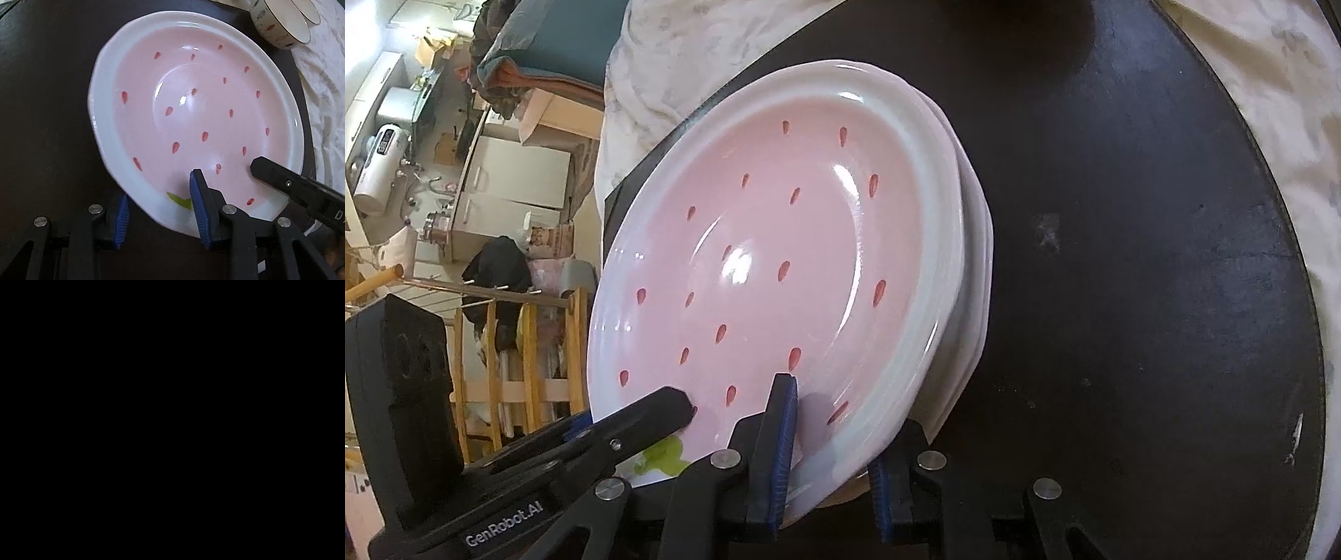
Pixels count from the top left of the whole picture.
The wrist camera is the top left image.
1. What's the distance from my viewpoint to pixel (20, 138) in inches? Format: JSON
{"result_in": 5.4}
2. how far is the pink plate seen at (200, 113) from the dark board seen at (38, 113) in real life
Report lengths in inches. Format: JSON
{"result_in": 6.0}
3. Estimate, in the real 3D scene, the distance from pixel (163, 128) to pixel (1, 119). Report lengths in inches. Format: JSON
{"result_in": 6.5}
